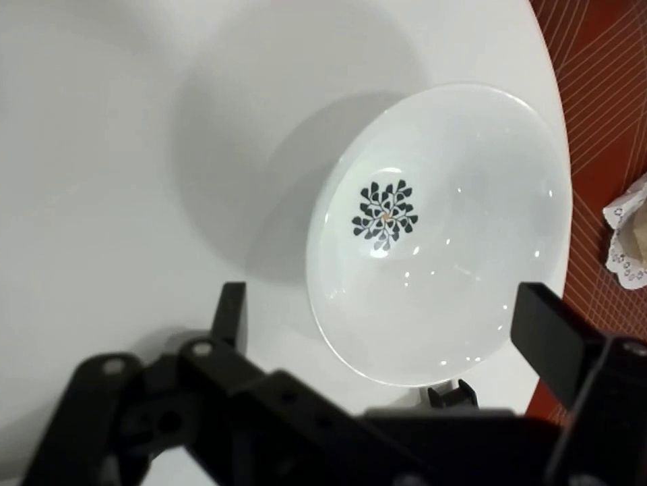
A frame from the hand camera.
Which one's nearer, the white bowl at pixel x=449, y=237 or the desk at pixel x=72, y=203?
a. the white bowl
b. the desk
b
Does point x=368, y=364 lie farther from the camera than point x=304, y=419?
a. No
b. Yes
b
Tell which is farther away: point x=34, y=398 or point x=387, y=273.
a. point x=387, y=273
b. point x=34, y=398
a
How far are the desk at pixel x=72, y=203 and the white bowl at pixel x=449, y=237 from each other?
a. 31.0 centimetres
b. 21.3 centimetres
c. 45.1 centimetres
b
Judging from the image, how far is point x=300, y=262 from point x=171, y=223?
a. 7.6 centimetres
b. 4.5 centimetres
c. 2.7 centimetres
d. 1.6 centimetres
a
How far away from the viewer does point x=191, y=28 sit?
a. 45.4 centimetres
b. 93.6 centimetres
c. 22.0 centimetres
c
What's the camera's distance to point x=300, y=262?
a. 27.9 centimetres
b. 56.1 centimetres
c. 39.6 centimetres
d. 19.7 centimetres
a
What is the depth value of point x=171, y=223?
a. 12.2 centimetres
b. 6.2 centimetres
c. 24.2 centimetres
c
